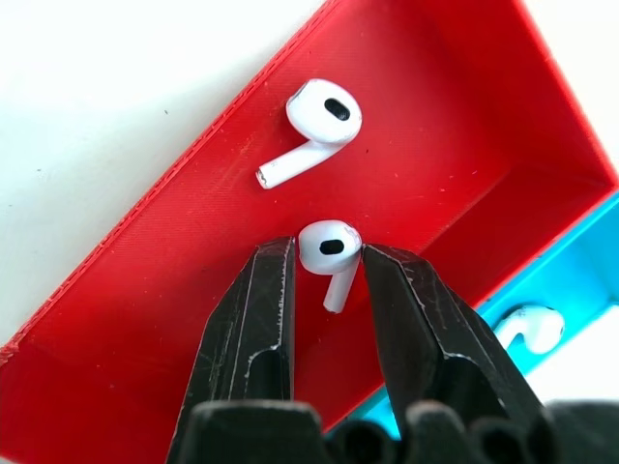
Query: How far off is pixel <341, 102> from whoever took this picture?
Result: About 3.4 inches
Query: Find the distance between the flat tray located at <456, 125> and the camera.
Result: About 4.1 inches
Query: need distance pixel <332, 186> to the flat tray located at <456, 125>
Result: About 1.5 inches
